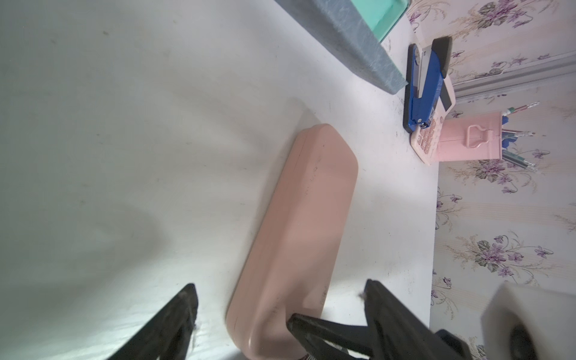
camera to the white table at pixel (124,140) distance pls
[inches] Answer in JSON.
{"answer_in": 4.0}
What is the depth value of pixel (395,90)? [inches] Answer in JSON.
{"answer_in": 7.8}
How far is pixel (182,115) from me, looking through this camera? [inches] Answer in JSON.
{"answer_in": 4.7}
